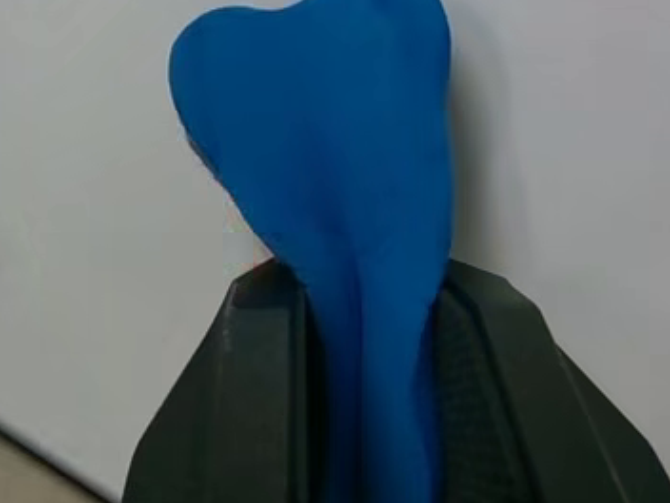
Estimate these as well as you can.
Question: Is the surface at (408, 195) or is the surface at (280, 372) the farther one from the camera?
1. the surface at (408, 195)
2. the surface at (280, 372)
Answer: 1

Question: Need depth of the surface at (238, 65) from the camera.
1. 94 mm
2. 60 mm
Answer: 1

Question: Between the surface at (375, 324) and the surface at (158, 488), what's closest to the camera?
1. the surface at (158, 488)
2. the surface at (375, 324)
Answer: 1

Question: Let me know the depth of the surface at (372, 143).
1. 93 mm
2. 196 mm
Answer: 1

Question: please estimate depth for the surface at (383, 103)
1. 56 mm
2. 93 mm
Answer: 2

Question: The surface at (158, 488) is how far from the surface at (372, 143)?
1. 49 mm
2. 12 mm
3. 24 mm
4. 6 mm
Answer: 1

